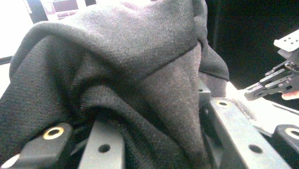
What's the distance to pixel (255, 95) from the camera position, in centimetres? 34.8 cm
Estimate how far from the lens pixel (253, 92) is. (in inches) 13.8 in
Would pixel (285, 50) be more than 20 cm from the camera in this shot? yep
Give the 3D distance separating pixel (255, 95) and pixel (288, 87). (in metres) 0.061 m
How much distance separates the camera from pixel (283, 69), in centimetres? 30.8 cm
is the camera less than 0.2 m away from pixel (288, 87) nope
